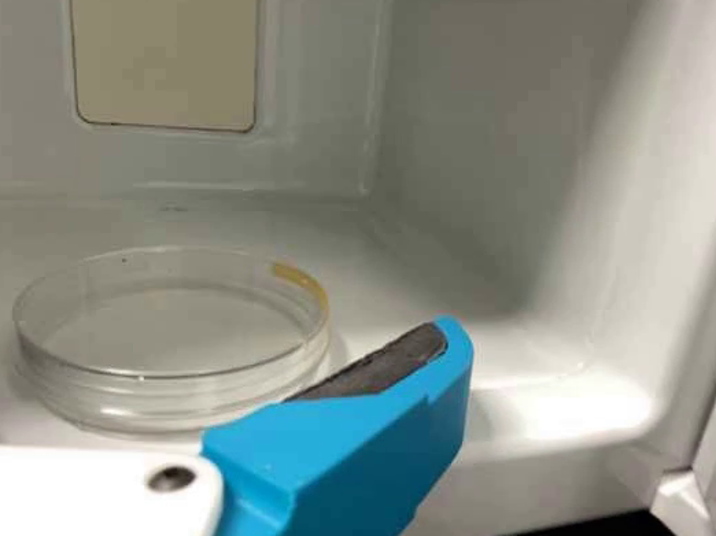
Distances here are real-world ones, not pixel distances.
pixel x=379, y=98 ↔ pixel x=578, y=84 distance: 19.3 cm
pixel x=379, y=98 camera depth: 39.4 cm
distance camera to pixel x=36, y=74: 34.0 cm
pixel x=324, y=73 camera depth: 38.0 cm
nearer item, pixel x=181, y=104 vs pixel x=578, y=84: pixel x=578, y=84
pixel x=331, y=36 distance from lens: 37.4 cm
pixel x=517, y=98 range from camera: 25.5 cm
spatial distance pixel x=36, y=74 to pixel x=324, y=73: 16.0 cm
